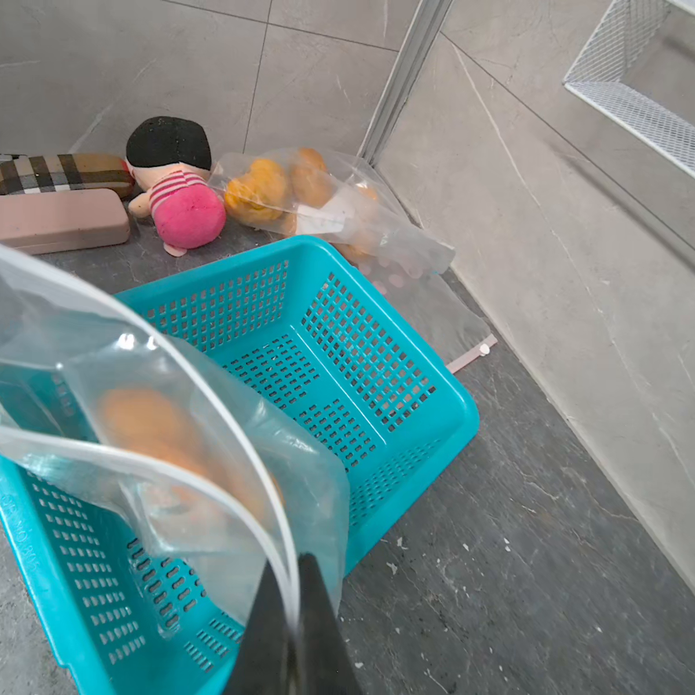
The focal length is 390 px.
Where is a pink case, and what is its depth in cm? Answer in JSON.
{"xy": [62, 220], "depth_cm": 45.3}
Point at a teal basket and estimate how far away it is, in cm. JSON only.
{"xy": [278, 310], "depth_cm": 47.0}
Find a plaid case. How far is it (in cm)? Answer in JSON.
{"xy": [58, 172], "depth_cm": 48.8}
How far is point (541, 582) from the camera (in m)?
0.404
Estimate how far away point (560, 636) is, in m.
0.379
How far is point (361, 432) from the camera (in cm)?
43.6
